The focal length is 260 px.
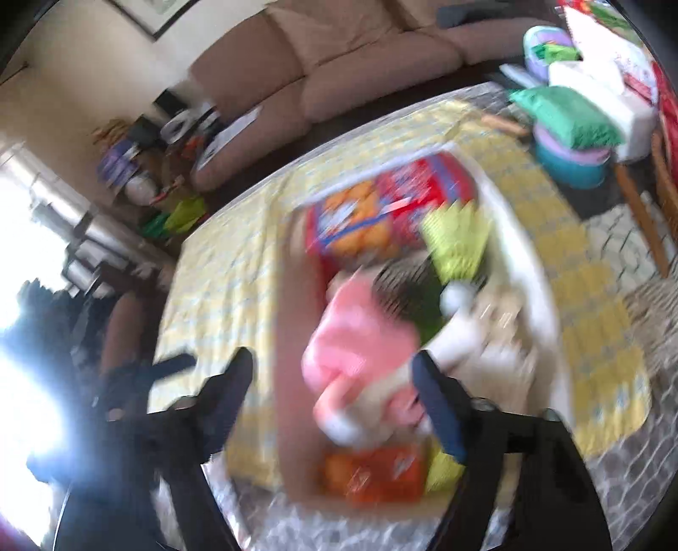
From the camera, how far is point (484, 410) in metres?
0.069

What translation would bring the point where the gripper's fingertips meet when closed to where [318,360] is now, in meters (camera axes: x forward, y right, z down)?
(0.069, -0.012, 0.024)

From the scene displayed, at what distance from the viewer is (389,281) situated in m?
0.224

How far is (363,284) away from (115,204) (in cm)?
202.9

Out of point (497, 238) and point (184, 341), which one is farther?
point (184, 341)

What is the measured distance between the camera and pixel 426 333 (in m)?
0.197

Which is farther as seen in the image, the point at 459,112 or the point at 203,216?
the point at 203,216

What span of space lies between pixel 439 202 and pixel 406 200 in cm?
2.9

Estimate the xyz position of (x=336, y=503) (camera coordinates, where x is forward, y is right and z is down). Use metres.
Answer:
(0.142, 0.003, 0.163)

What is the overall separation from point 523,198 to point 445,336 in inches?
7.75

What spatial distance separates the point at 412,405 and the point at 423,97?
3.175 ft

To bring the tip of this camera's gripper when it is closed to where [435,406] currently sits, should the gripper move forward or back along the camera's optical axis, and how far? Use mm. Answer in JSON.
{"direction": "back", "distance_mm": 46}

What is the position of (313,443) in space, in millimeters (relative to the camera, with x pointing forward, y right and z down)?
(198, -17, 141)

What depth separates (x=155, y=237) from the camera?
1268 millimetres

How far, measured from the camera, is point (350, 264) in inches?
10.79

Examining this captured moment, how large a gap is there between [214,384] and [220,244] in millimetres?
483

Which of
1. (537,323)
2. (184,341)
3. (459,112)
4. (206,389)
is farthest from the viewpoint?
(184,341)

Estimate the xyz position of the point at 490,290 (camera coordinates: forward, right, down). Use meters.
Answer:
(0.186, 0.130, 0.007)

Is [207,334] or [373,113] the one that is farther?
[373,113]

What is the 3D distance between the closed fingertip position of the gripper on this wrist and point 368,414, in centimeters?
7.1

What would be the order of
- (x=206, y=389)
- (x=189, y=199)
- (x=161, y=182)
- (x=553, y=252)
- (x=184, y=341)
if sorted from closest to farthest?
1. (x=206, y=389)
2. (x=553, y=252)
3. (x=184, y=341)
4. (x=189, y=199)
5. (x=161, y=182)

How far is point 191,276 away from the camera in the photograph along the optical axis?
20.83 inches

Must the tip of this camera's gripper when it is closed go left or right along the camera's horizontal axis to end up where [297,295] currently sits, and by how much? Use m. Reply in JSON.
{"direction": "left", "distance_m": 0.037}

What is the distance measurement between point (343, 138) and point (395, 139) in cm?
12.6

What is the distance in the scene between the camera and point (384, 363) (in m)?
0.183

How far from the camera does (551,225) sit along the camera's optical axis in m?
0.194

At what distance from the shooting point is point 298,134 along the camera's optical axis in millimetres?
877
